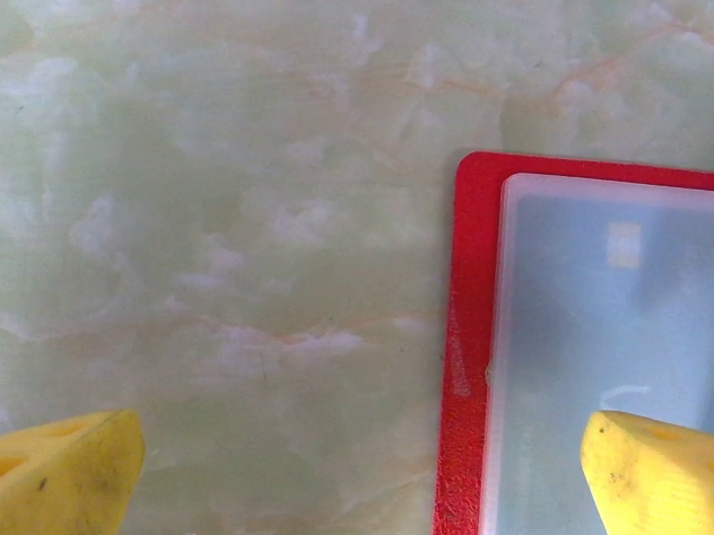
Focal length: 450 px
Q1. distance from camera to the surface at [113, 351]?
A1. 10.7 centimeters

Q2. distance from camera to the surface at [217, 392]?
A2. 10.7 centimeters

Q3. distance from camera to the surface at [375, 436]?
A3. 10.8 centimeters

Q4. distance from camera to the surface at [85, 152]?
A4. 11.0 centimeters

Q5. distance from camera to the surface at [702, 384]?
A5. 11.0 centimeters

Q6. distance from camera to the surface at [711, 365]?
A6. 11.0 centimeters

